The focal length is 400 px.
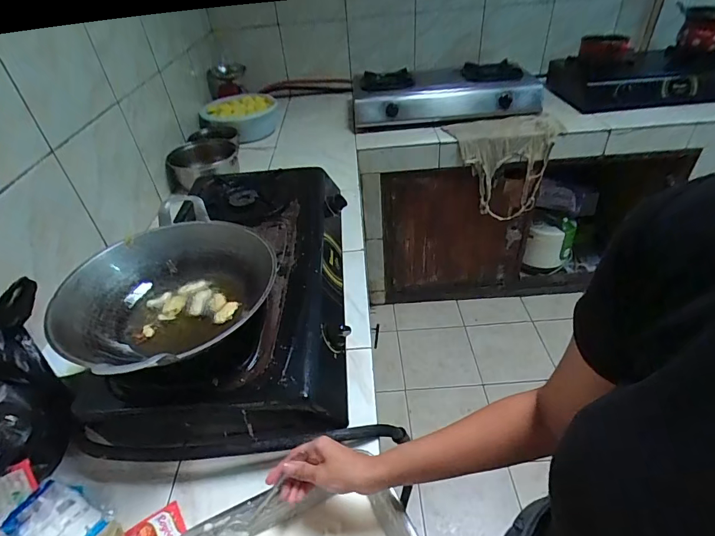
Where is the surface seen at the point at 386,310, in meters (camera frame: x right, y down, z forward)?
(0.128, 0.192, 1.814)

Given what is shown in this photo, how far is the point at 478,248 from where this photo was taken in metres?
1.70

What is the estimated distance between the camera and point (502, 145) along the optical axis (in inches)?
55.87

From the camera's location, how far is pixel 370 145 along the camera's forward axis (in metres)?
1.42

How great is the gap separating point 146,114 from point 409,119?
0.87 m

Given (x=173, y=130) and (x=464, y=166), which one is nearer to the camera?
(x=173, y=130)

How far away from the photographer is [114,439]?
0.57 metres

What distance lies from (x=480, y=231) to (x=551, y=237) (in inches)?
14.57

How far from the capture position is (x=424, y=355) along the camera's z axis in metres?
1.62

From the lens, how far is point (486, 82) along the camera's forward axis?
1.45m

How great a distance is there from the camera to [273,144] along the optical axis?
1.42 metres

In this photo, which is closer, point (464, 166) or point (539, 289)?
point (464, 166)

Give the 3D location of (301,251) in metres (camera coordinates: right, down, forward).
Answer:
(-0.107, -0.032, 0.769)

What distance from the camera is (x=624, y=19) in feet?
5.45

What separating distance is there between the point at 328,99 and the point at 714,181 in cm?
153.1

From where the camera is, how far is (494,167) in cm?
147.0

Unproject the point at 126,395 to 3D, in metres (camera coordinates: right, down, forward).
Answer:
(-0.313, 0.173, 0.546)

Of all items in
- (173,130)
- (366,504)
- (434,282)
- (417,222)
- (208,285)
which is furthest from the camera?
(434,282)

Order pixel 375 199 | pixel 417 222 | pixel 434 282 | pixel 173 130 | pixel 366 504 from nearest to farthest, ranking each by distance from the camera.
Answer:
pixel 366 504 → pixel 173 130 → pixel 375 199 → pixel 417 222 → pixel 434 282

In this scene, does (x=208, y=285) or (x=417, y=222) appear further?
(x=417, y=222)

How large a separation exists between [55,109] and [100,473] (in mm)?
672

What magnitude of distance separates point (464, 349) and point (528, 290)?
0.46 metres

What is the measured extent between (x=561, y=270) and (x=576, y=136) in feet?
2.26
